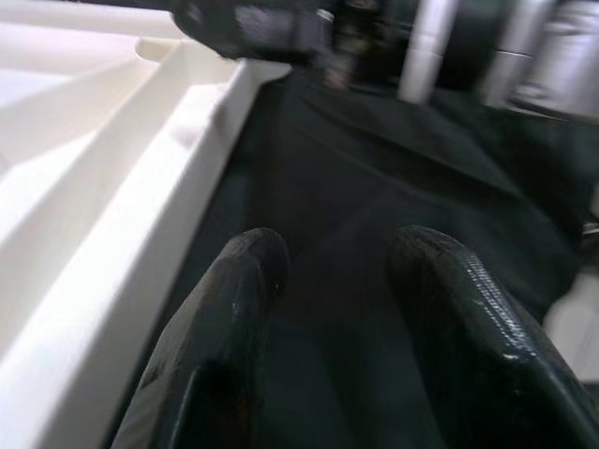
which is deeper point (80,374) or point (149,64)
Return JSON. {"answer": "point (149,64)"}
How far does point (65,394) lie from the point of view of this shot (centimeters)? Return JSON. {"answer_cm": 9.7}
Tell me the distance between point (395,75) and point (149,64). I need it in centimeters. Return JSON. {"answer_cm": 15.5}
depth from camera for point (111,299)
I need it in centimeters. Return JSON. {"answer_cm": 11.3}
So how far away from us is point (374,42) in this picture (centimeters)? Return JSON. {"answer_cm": 14.4}
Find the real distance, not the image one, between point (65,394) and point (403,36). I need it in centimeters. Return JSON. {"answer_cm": 15.8}
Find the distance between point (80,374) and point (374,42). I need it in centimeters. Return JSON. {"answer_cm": 14.6}
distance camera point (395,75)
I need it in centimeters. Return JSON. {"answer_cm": 15.4}
